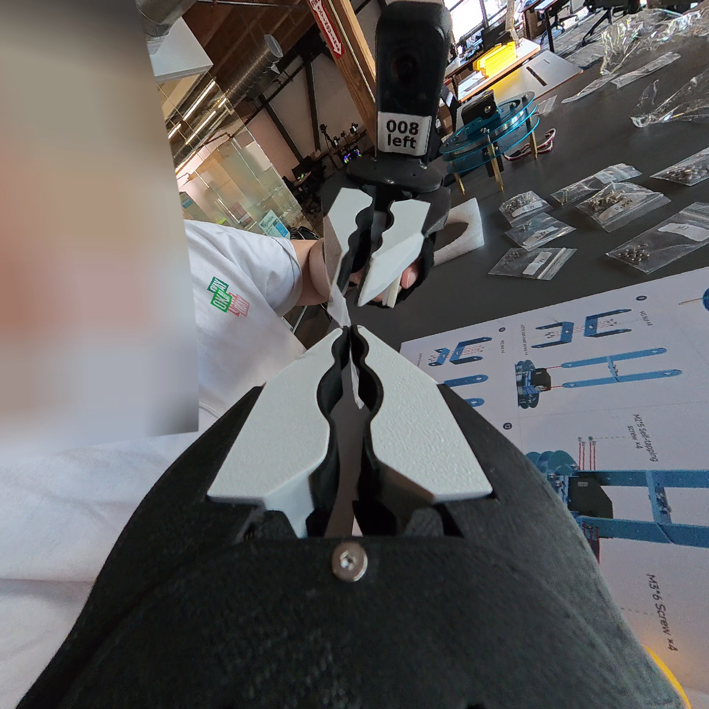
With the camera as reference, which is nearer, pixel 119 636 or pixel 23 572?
pixel 119 636

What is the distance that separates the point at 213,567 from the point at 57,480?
0.266m

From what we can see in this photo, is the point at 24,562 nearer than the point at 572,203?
Yes

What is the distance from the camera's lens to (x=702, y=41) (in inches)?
14.59

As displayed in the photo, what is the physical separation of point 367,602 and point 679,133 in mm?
465

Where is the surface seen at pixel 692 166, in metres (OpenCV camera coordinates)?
(0.280, -0.156, 0.247)

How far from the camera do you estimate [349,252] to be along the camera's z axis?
165 millimetres

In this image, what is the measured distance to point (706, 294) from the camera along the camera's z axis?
17.6 centimetres

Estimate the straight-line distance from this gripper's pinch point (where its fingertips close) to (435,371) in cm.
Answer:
12.3

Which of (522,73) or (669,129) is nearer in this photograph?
(669,129)

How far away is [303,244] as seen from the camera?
0.504 meters

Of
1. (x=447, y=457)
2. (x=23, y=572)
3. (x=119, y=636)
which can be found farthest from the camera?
(x=23, y=572)

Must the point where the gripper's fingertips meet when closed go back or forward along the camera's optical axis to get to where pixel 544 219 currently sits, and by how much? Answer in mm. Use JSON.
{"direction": "forward", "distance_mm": 157}

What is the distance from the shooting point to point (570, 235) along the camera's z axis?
275 millimetres

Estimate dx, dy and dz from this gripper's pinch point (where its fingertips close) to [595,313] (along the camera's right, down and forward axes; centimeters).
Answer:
(16.9, -1.5, 5.4)

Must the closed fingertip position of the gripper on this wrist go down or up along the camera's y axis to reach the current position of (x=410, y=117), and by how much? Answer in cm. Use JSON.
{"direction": "up", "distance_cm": 15.8}

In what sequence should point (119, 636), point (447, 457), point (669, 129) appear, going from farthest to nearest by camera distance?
point (669, 129) → point (447, 457) → point (119, 636)

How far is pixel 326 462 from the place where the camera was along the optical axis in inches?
2.82

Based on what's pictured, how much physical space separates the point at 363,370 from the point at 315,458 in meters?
0.040

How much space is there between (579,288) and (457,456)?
0.755ft

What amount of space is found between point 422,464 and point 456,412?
2.2 cm

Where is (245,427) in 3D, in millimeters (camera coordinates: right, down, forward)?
(-30, 20, 81)

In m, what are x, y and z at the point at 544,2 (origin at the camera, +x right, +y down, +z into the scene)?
(2.845, -5.266, 4.454)

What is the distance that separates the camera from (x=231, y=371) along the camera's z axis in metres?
0.332

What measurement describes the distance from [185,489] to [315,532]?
17.4 cm

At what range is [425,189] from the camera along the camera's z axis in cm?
21.3

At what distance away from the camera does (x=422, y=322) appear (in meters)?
0.310
